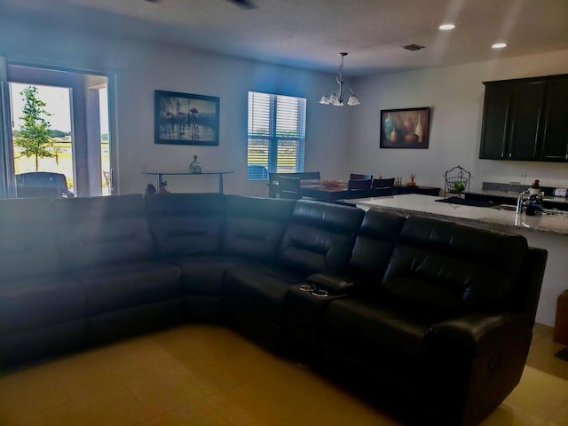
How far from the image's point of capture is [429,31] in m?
4.41

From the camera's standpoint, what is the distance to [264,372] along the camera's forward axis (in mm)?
2561

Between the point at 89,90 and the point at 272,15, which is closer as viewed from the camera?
the point at 272,15

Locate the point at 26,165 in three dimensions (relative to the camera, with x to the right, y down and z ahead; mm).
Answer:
(-3776, -695, 6035)

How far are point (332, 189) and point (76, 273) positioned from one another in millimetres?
3143

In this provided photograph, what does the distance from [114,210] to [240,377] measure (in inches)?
66.8

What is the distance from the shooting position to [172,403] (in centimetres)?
221

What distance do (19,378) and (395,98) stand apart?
6.53 metres

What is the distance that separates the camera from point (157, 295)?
3.01 metres

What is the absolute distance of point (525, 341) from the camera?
2.16 m

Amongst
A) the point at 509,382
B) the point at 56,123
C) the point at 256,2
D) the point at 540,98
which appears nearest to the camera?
the point at 509,382

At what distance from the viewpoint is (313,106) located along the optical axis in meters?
7.32

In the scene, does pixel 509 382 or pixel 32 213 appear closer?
pixel 509 382

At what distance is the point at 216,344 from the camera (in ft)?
9.55

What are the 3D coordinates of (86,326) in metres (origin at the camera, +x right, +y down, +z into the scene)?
(-1.29, 0.74, 2.70)

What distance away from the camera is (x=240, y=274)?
3066mm

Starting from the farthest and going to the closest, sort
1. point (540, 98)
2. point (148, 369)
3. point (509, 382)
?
point (540, 98)
point (148, 369)
point (509, 382)

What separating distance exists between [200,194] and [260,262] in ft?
2.90

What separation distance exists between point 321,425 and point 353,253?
46.8 inches

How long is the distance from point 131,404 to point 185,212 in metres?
1.79

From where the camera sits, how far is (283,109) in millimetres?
7012

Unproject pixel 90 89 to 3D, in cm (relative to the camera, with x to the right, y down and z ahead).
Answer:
(-297, -190, 631)

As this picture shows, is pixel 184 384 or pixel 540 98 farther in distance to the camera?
pixel 540 98
